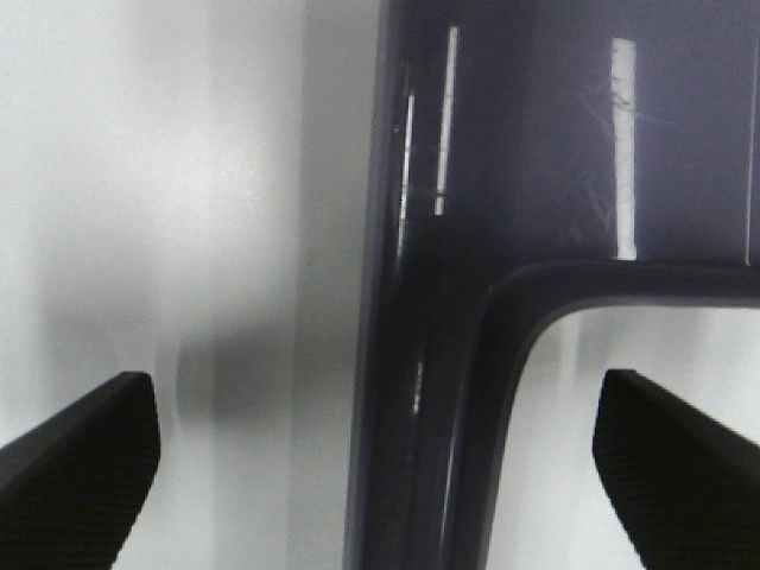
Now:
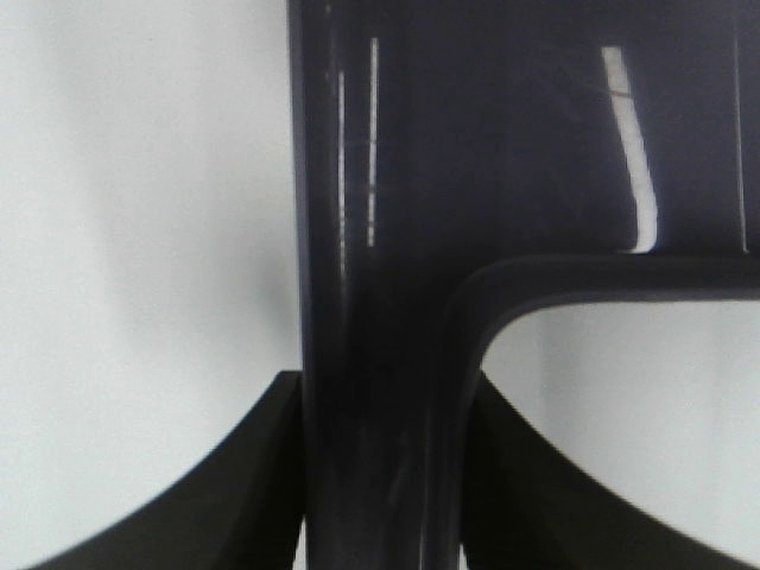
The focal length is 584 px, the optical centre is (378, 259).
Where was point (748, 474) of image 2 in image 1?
out of view
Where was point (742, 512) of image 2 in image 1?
out of view
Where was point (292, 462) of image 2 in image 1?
on the gripper
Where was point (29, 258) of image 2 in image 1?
out of view
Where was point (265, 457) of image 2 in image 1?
on the gripper
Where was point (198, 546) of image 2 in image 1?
on the gripper
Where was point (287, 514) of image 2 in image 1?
on the gripper
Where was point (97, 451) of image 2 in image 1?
out of view
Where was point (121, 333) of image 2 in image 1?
out of view
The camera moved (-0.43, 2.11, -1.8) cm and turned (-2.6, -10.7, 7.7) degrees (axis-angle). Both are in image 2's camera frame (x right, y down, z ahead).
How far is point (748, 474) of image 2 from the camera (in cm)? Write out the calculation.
Same point in image 1: out of view, so can't triangulate
Depth by eye ≈ 17.2 cm
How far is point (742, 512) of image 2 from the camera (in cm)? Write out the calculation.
Same point in image 1: out of view, so can't triangulate
Depth by eye ≈ 17.7 cm
